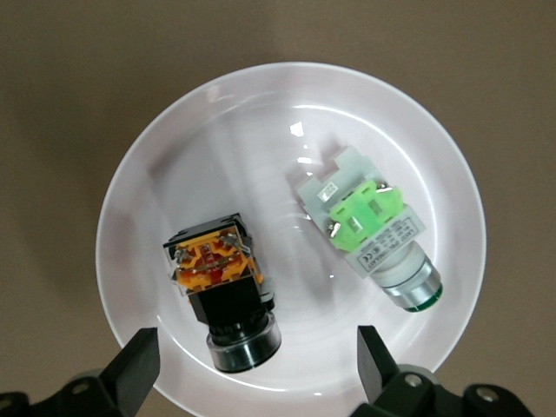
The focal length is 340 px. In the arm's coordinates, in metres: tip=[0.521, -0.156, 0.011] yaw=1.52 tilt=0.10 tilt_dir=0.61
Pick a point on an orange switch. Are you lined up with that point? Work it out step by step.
Orange switch: at (217, 291)
Where the gripper would land: (257, 332)
Gap right in the picture ≈ -0.017 m
Gap up in the picture ≈ 0.026 m
Picture right, in the arm's axes = (cos(yaw), sin(yaw)) = (cos(1.52), sin(1.52)) = (0.051, 0.999)
Picture up, in the arm's axes = (-sin(yaw), cos(yaw)) = (-0.999, 0.051)
Move = gap right · picture right + gap up · picture up = -0.017 · (0.051, 0.999) + 0.026 · (-0.999, 0.051) = (-0.027, -0.016) m
Target = tip + move = (0.521, -0.156) + (-0.027, -0.016) = (0.494, -0.172) m
Length of the move = √((-0.027)² + (-0.016)²) = 0.031 m
Lined up (within 0.02 m)? 0.031 ≥ 0.02, so no
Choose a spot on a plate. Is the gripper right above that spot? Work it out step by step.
Plate: at (217, 139)
Where the gripper would land: (257, 332)
Gap right in the picture ≈ -0.017 m
Gap up in the picture ≈ 0.092 m
Picture right, in the arm's axes = (cos(yaw), sin(yaw)) = (cos(1.52), sin(1.52)) = (0.051, 0.999)
Picture up, in the arm's axes = (-sin(yaw), cos(yaw)) = (-0.999, 0.051)
Move = gap right · picture right + gap up · picture up = -0.017 · (0.051, 0.999) + 0.092 · (-0.999, 0.051) = (-0.093, -0.012) m
Target = tip + move = (0.521, -0.156) + (-0.093, -0.012) = (0.428, -0.168) m
Length of the move = √((-0.093)² + (-0.012)²) = 0.094 m
Lined up (within 0.02 m)? 0.094 ≥ 0.02, so no
